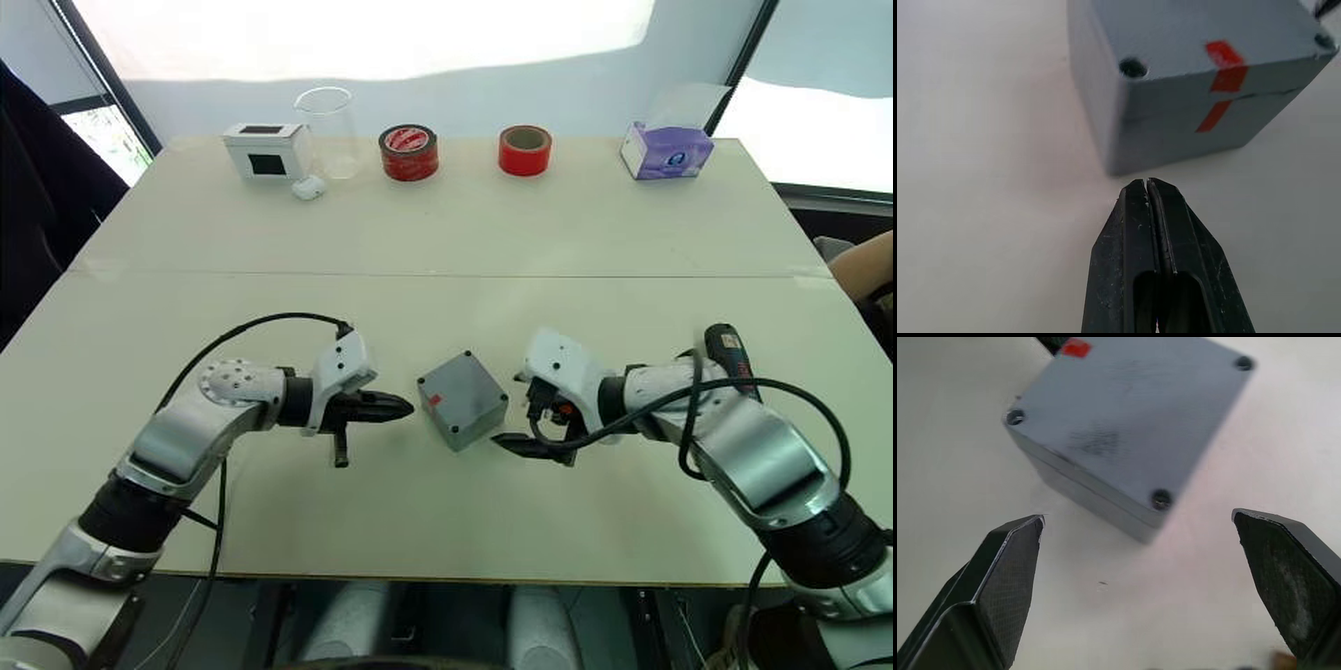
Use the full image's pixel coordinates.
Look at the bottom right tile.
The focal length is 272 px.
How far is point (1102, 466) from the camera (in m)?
0.099
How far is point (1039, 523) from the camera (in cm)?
10.9
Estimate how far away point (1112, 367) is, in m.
0.114
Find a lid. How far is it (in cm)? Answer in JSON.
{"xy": [1125, 421], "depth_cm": 10.6}
